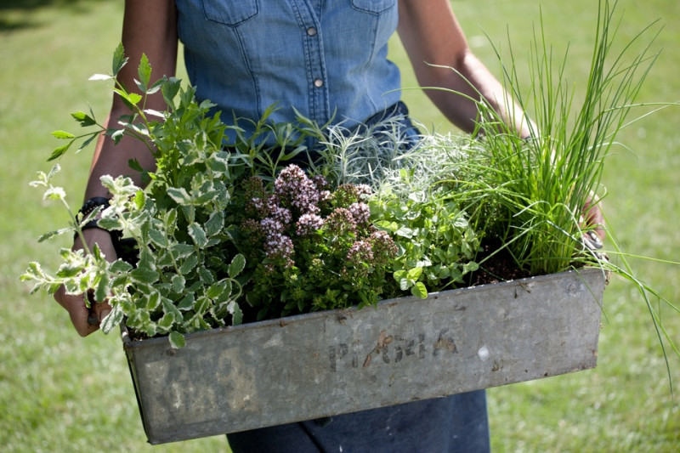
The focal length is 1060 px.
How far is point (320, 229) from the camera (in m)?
1.308
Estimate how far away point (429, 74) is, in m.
1.687
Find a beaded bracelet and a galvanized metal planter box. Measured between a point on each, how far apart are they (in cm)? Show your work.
Beaded bracelet: at (93, 222), depth ≈ 132.8 cm
Galvanized metal planter box: at (368, 354), depth ≈ 128.4 cm
Gap in the image plane ≈ 37.9 cm
Depth gap = 132.8 − 128.4 = 4.4 cm
Straight-line distance = √(gap in the image plane² + depth gap²) = √(37.9² + 4.4²) = 38.2 cm
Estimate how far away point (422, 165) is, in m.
1.482
